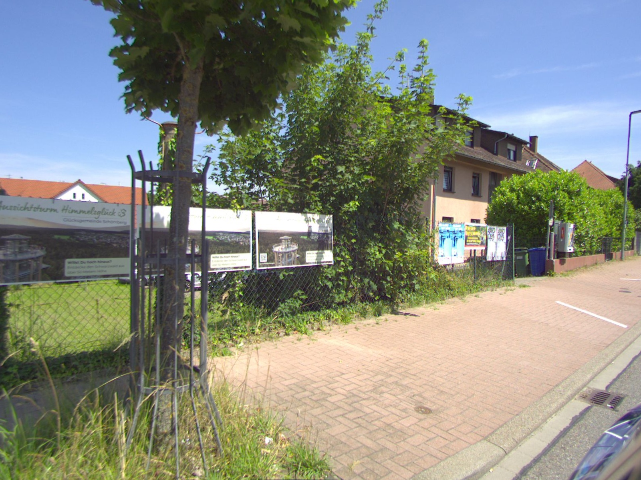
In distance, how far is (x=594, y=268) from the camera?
54.6ft

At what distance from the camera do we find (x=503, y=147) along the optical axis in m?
27.9

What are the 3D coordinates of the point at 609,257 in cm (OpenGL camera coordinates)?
(1535, -91, -2210)

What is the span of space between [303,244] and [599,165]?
74.6 meters

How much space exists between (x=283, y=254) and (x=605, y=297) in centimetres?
852

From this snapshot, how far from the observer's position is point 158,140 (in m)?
4.39

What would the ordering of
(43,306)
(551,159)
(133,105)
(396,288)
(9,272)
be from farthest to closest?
1. (551,159)
2. (43,306)
3. (396,288)
4. (9,272)
5. (133,105)

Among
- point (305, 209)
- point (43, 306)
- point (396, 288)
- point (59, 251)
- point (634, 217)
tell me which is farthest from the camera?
point (634, 217)

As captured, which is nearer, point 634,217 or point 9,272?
point 9,272

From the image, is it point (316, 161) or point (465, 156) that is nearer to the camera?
point (316, 161)

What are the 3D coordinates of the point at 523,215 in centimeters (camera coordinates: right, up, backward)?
(848, 98, -1722)

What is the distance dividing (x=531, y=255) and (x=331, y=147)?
12.9m

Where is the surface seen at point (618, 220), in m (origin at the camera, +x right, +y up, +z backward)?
(16.90, 1.08, -23.61)

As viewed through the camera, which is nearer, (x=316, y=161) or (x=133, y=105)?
(x=133, y=105)

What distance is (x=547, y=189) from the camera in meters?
16.5

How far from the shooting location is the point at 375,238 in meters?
6.78

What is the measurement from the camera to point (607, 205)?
23.5 metres

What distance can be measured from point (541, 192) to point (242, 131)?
1705 cm

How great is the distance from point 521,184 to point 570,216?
2433 mm

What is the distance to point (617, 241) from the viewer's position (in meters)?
23.5

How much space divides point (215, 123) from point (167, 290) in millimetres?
2170

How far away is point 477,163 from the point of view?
24.2 metres

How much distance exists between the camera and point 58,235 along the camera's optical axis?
3.38 metres
